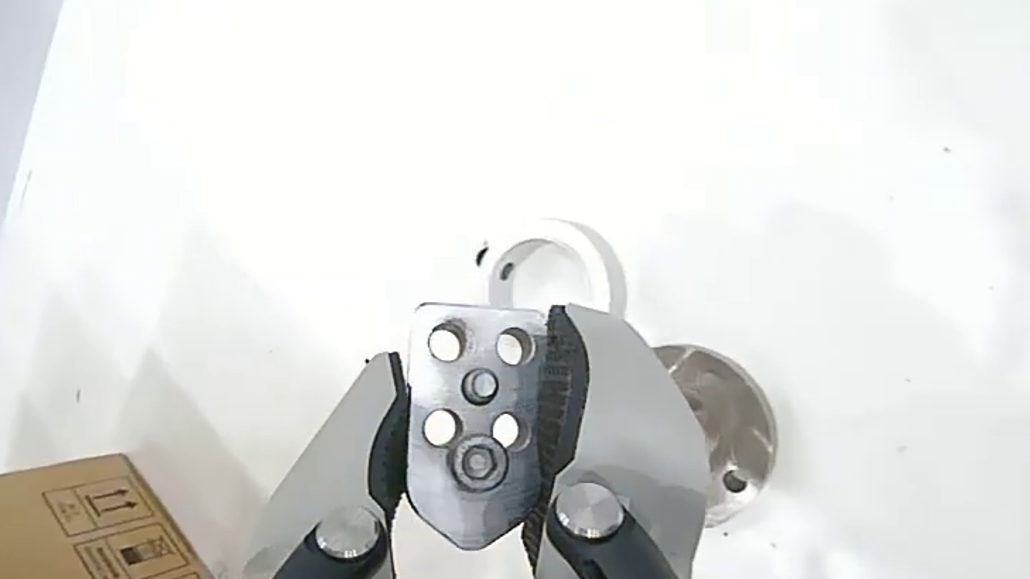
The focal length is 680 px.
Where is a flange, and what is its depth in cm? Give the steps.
Location: (731, 444)
Edge pixels: (703, 347), (751, 500)
Size in the image = sqrt((751 - 703)**2 + (500 - 347)**2) = 160 px
Physical size ~ 4.8 cm
Depth = focal length * physical size / size in the image = 680 * 4.8 / 160 = 20.4 cm
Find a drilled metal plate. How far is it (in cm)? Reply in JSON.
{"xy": [472, 427], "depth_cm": 11.3}
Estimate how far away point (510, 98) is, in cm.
23.4
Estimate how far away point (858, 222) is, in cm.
17.6
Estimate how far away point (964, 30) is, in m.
0.158
